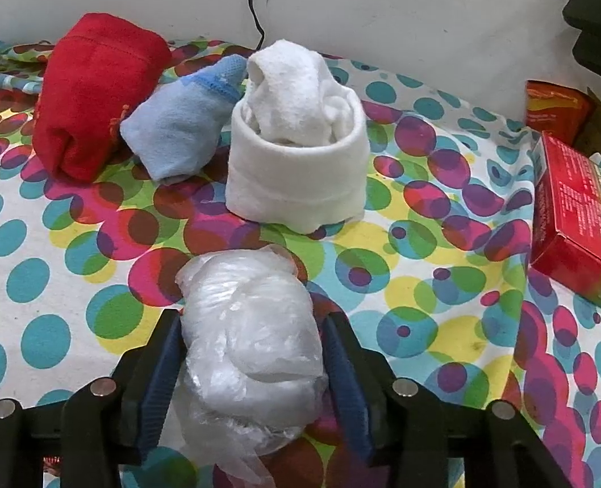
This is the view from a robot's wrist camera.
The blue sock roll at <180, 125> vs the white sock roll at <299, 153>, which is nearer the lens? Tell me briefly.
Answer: The white sock roll, it seems.
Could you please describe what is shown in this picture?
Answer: A dark gripper is positioned around a crumpled translucent white plastic bundle on a colourful dotted cloth, with rolled fabric items behind it and a red box at the right.
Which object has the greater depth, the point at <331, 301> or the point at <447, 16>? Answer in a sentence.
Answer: The more distant is the point at <447, 16>.
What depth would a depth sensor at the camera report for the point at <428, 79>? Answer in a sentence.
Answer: The depth is 26.1cm.
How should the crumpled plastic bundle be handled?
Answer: It should be grasped gently from both sides so that the thin plastic does not tear.
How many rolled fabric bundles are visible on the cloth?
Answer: Three rolled bundles.
